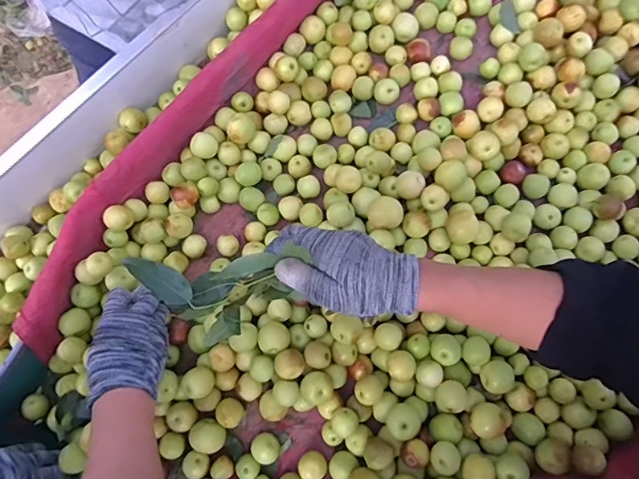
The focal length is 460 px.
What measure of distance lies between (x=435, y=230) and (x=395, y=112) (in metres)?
0.181

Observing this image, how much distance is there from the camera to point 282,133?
642 mm

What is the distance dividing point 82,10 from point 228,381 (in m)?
0.523

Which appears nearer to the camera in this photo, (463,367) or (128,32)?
(463,367)

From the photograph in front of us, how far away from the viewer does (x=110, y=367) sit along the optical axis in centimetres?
48.1

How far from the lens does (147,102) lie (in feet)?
2.156

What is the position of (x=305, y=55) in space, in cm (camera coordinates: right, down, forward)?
(-1.9, -26.4, 65.6)

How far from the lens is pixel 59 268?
54.2cm

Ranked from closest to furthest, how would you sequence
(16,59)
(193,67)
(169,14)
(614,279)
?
1. (614,279)
2. (169,14)
3. (193,67)
4. (16,59)

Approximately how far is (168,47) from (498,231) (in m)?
0.504

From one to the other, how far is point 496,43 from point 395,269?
1.511ft

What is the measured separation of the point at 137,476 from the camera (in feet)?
1.298

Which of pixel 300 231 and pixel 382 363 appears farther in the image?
pixel 382 363

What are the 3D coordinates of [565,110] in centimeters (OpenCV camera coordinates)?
(32.3, -17.0, 59.5)

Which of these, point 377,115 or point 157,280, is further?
point 377,115

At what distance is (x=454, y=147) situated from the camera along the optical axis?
0.587 m

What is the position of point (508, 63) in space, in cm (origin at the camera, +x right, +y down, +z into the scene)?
(26.1, -24.4, 62.8)

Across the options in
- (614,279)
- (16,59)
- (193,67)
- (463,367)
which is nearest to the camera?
(614,279)

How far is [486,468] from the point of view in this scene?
477mm

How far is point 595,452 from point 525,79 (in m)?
0.469

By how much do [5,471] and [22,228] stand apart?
1.011 ft

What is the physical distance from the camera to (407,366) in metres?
0.516

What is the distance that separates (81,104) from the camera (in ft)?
2.024
